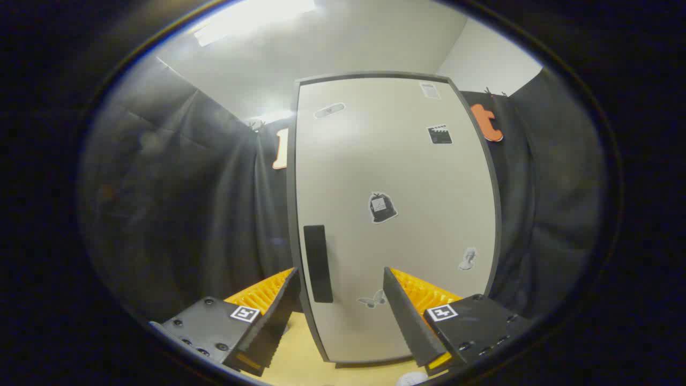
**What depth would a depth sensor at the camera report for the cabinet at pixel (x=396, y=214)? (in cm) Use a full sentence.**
Relative to the camera, the cabinet at pixel (x=396, y=214) sits at a depth of 26.1 centimetres.

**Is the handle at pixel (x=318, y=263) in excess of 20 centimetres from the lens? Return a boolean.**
true

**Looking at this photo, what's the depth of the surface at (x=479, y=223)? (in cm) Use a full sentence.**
The surface at (x=479, y=223) lies at roughly 24.4 centimetres from the camera.

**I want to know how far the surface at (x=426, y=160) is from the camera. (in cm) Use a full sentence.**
The z-distance from the camera to the surface at (x=426, y=160) is 26.7 centimetres.

